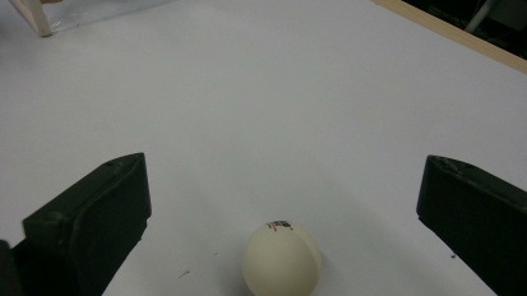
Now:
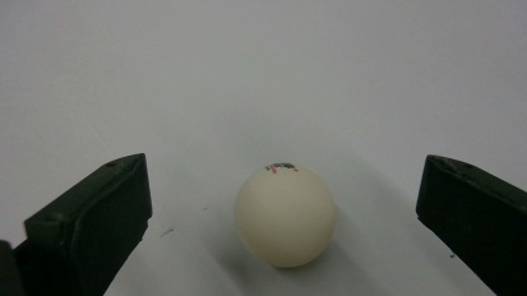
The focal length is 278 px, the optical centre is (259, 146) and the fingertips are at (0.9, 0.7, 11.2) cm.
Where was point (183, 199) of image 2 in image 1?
[197, 245]
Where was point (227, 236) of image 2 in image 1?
[234, 279]
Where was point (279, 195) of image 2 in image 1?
[279, 250]
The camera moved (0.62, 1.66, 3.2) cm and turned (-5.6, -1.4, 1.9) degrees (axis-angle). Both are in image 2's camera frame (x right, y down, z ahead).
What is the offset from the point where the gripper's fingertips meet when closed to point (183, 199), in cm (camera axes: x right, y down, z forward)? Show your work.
Match in image 1: (197, 245)
Lens distortion: small
Corrected for the turn = (197, 245) rotated by (5.6, 1.4, -1.9) degrees = (209, 217)
Parallax in x = 209 - 183 = 26 px
Pixels from centre = 209 - 259 = -50 px
Depth = (focal length × move right - pixels from centre × move ahead) / parallax = (278 × 0.62 - (-50) × 3.2) / 26 = (172.36 - (-160)) / 26 = 332.36 / 26 = 12.8 cm
Right of the camera = (x - centre x) × depth / focal length = (183 - 259) × 12.8 / 278 = -3.5 cm
Down from the camera = (y - centre y) × depth / focal length = (199 - 146) × 12.8 / 278 = 2.4 cm
Offset = (right, down, depth) - fingertips = (-3.5, 2.4, 12.8) - (0.9, 0.7, 11.2) = (-4.4, 1.7, 1.6) cm
If I closed now, would that point be between the fingertips? no
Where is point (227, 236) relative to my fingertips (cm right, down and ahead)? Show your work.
Match in image 1: (234, 279)
Lens distortion: small
Corrected for the turn = (234, 279) rotated by (5.6, 1.4, -1.9) degrees = (246, 247)
Parallax in x = 246 - 227 = 19 px
Pixels from centre = 246 - 259 = -13 px
Depth = (focal length × move right - pixels from centre × move ahead) / parallax = (278 × 0.62 - (-13) × 3.2) / 19 = (172.36 - (-41.6)) / 19 = 213.96 / 19 = 11.3 cm
Right of the camera = (x - centre x) × depth / focal length = (227 - 259) × 11.3 / 278 = -1.3 cm
Down from the camera = (y - centre y) × depth / focal length = (236 - 146) × 11.3 / 278 = 3.7 cm
Offset = (right, down, depth) - fingertips = (-1.3, 3.7, 11.3) - (0.9, 0.7, 11.2) = (-2.2, 3.0, 0.1) cm
If I closed now, would that point be between the fingertips? no
